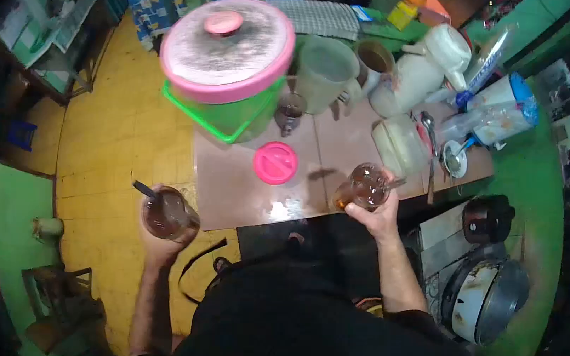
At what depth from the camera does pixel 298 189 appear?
26.08 inches

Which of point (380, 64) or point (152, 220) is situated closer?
point (152, 220)

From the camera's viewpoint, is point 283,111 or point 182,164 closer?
point 283,111

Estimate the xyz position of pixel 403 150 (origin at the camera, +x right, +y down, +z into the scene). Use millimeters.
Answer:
(392, -90, 648)

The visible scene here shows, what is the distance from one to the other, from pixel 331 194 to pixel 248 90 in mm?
438

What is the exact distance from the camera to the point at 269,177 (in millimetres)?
630

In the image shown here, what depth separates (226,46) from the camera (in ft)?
1.067

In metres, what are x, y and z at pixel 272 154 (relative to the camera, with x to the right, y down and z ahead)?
(-0.035, -0.065, 0.614)

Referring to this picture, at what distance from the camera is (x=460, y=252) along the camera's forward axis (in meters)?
0.888

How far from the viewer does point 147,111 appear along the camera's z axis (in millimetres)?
1463

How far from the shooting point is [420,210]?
4.828 feet

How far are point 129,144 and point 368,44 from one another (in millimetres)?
1728

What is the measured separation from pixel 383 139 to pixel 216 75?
551mm

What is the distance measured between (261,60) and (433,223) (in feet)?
3.533

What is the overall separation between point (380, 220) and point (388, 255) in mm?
79

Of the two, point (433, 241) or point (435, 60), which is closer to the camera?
point (435, 60)

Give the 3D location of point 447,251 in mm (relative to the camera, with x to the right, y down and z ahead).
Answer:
(864, 406, 890)

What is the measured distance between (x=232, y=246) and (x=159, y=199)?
1146 millimetres

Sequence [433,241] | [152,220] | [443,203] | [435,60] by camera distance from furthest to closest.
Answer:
[443,203]
[433,241]
[435,60]
[152,220]

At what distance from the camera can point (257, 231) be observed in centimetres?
131.7

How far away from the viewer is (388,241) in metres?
0.360

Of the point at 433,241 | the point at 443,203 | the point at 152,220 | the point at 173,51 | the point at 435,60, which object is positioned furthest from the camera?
the point at 443,203

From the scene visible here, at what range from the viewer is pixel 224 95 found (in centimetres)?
32.9
